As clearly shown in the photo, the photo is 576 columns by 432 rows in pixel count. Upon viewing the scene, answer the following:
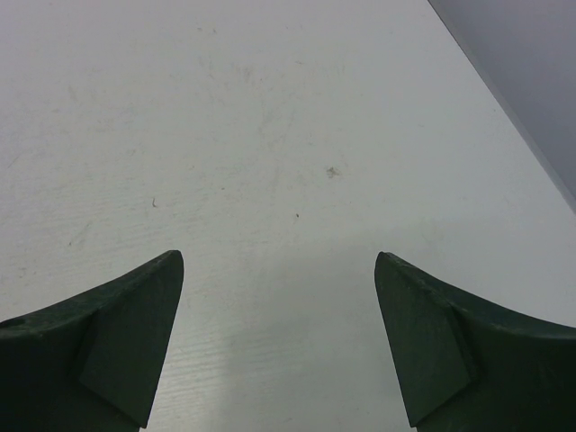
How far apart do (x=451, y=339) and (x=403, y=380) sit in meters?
0.041

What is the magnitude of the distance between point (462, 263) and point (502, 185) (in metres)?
0.085

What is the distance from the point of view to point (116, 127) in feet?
1.011

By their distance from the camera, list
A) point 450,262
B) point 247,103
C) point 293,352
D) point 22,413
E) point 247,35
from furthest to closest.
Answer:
point 247,35
point 247,103
point 450,262
point 293,352
point 22,413

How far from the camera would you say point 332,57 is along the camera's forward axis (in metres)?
0.362

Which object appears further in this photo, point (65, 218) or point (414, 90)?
point (414, 90)

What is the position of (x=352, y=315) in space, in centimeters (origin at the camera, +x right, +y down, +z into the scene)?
(4.4, 6.7, 23.4)

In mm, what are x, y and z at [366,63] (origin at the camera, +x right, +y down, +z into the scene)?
(82, -154, 359)

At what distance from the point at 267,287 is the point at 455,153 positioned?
19.9cm

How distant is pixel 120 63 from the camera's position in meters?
0.349

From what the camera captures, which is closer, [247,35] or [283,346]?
[283,346]

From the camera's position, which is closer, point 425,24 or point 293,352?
point 293,352

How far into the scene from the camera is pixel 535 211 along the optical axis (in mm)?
278

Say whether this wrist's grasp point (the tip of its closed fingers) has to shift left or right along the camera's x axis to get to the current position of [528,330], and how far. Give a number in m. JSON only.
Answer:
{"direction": "right", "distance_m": 0.049}

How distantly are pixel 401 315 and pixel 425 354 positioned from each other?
20 mm

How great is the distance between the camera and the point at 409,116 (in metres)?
0.324

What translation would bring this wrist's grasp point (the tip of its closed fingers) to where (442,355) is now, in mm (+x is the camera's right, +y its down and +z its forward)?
(42, 17, -61)

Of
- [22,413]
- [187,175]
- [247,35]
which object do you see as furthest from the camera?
[247,35]

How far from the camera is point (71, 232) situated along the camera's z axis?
258 millimetres

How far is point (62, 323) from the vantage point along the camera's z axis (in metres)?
0.072

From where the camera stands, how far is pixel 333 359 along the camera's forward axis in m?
0.221

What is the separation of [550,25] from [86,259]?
1.472ft

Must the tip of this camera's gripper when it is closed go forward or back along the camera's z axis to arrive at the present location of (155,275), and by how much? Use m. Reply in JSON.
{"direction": "back", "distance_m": 0.033}

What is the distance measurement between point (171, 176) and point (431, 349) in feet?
0.787

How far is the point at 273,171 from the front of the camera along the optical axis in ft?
0.949

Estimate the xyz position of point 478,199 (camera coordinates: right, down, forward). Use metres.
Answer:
(0.154, -0.012, 0.282)

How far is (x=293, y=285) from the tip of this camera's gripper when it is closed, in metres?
0.099
